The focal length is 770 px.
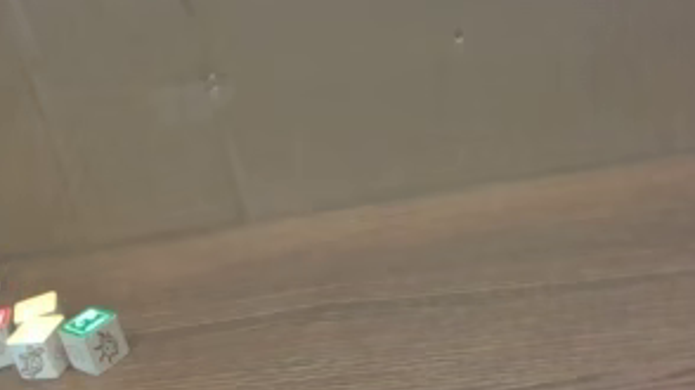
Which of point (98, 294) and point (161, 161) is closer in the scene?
point (98, 294)

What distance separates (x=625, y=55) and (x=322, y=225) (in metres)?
0.25

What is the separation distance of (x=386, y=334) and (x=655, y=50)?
0.29 meters

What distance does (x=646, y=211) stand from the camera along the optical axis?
1.731 ft

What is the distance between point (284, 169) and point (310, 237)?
0.07 m

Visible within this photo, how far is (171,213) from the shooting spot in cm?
64.9

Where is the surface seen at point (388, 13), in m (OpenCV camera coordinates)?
(0.028, -0.130, 0.569)

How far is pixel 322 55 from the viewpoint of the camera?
0.58 m

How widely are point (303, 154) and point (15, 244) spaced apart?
0.936 feet

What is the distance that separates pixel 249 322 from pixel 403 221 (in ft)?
0.51

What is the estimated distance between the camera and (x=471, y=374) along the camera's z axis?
40.4 centimetres

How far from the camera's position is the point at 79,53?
1.961ft

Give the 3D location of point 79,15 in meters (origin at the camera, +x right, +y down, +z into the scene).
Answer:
(-0.208, -0.139, 0.585)

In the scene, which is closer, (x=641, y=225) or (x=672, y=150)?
(x=641, y=225)

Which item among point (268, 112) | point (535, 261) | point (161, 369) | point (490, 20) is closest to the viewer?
point (161, 369)

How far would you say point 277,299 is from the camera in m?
0.52

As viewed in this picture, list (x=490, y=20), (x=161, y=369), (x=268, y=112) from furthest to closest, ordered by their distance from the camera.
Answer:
(x=268, y=112) → (x=490, y=20) → (x=161, y=369)

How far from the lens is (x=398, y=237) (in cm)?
56.6

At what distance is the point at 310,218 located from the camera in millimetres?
630

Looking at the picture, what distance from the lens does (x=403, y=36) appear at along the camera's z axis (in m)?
0.58

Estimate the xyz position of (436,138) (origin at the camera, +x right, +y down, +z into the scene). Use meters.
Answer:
(0.066, -0.043, 0.604)

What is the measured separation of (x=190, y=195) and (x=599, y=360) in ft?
1.20

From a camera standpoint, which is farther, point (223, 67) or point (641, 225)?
point (223, 67)
